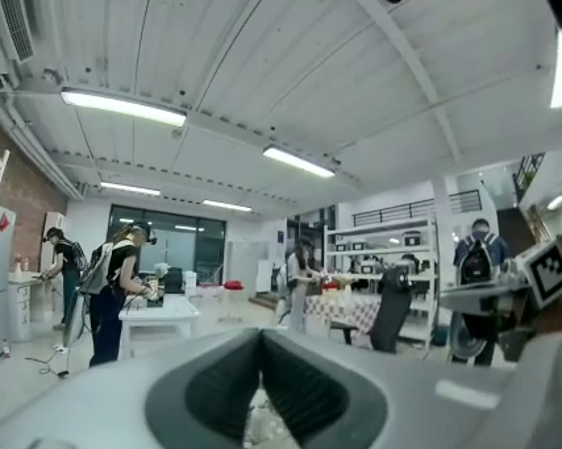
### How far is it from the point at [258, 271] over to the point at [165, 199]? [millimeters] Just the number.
3078

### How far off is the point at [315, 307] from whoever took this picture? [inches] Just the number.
89.6

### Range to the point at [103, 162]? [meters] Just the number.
2.671

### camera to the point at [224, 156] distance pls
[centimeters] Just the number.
305.5

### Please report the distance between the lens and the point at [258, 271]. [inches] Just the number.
203.3

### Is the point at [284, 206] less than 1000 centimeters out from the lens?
Yes.

